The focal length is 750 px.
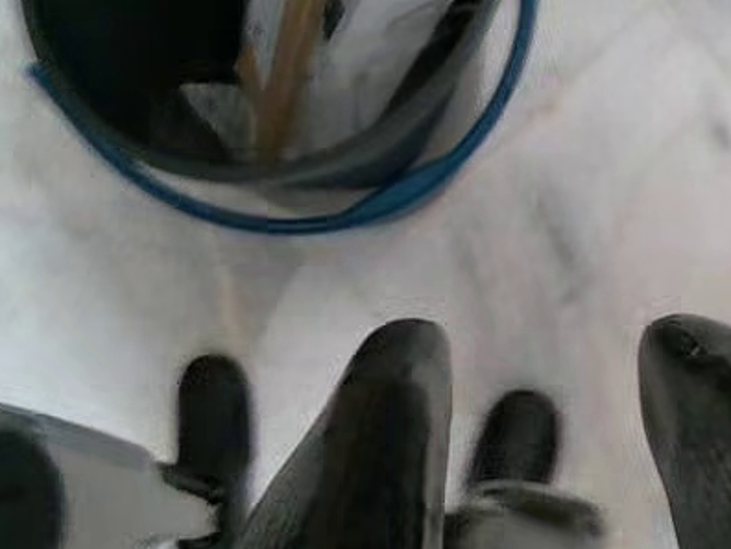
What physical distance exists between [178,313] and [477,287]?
270mm

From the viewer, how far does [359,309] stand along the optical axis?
66.6 centimetres

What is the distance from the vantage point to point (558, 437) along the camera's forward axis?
2.063 ft

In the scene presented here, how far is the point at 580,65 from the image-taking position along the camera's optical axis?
642 mm

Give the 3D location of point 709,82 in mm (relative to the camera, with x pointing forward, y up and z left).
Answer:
(624, 167, -298)

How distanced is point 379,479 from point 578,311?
1.966 feet

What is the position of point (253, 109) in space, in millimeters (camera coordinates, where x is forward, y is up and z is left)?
(567, 121, 81)

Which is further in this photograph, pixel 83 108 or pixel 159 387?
pixel 159 387

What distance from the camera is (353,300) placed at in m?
0.667

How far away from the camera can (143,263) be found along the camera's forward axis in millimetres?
703

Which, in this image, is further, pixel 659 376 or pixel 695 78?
pixel 695 78

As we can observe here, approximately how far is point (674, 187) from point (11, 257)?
60.3cm

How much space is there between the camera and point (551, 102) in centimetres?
64.5

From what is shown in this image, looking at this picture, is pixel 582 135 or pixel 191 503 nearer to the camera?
pixel 191 503

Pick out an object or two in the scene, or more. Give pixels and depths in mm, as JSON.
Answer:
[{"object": "bin", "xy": [270, 19], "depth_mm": 535}]

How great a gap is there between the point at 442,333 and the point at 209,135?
1.699ft

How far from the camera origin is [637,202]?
2.064ft

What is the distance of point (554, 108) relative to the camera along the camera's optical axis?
0.644 m
